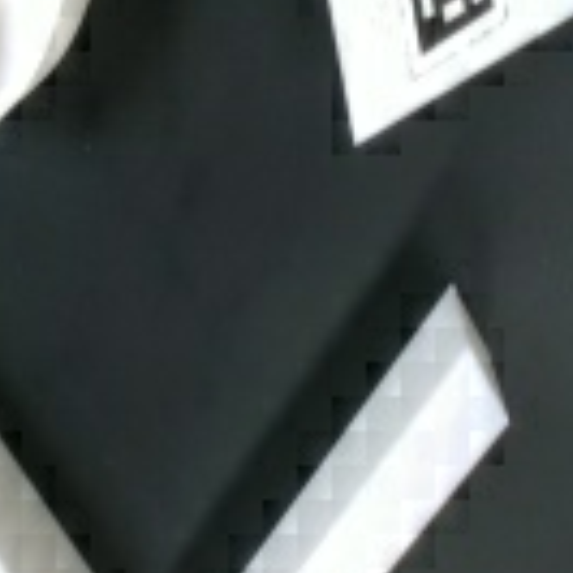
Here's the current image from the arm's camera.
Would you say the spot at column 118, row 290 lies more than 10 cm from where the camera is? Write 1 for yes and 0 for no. 1
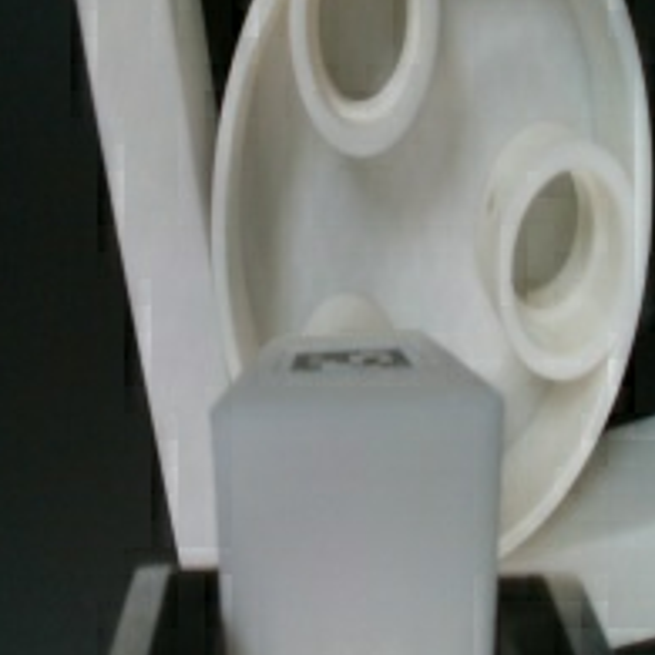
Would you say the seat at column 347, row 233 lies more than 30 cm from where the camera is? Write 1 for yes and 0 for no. 0
